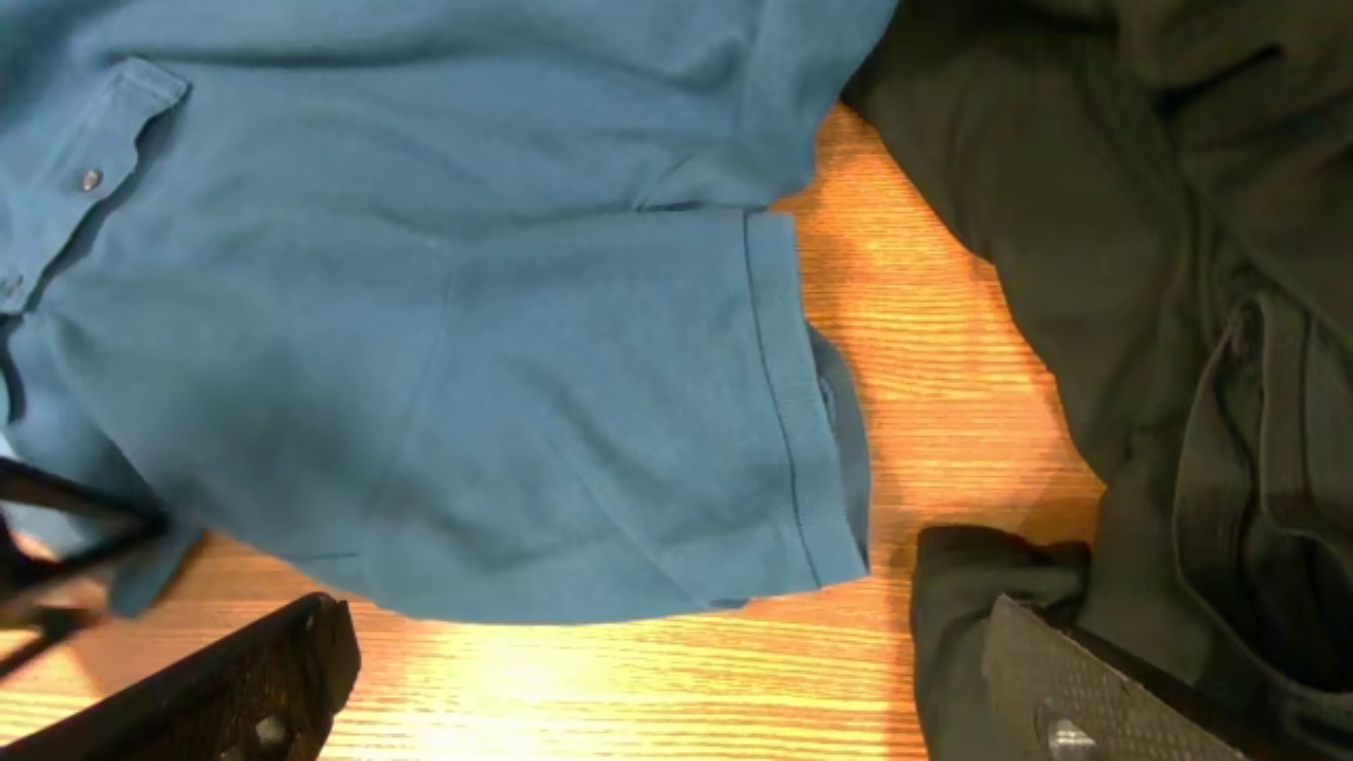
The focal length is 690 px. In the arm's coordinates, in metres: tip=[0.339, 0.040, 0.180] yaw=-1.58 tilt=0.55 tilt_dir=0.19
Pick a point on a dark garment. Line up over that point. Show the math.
Dark garment: at (1144, 275)
Where the gripper would land: (725, 516)
Offset right in the picture ≈ 0.151 m
Offset up in the picture ≈ 0.088 m
Picture right, in the arm's axes = (cos(yaw), sin(yaw)) = (cos(-1.58), sin(-1.58)) = (-0.009, -1.000)
Picture up, in the arm's axes = (-sin(yaw), cos(yaw)) = (1.000, -0.009)
Move = offset right · picture right + offset up · picture up = 0.151 · (-0.009, -1.000) + 0.088 · (1.000, -0.009) = (0.087, -0.152) m
Goal = tip + move = (0.339, 0.040) + (0.087, -0.152) = (0.426, -0.112) m
Distance to move = √(0.087² + (-0.152)²) = 0.175 m
Lined up already (within 0.02 m)? 0.175 ≥ 0.02, so no
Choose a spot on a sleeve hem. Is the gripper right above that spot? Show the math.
Sleeve hem: at (804, 423)
Where the gripper would land: (725, 516)
Offset right in the picture ≈ 0.030 m
Offset up in the picture ≈ 0.035 m
Picture right, in the arm's axes = (cos(yaw), sin(yaw)) = (cos(-1.58), sin(-1.58)) = (-0.009, -1.000)
Picture up, in the arm's axes = (-sin(yaw), cos(yaw)) = (1.000, -0.009)
Move = offset right · picture right + offset up · picture up = 0.030 · (-0.009, -1.000) + 0.035 · (1.000, -0.009) = (0.035, -0.030) m
Goal = tip + move = (0.339, 0.040) + (0.035, -0.030) = (0.374, 0.010) m
Distance to move = √(0.035² + (-0.030)²) = 0.046 m
Lined up (within 0.02 m)? 0.046 ≥ 0.02, so no
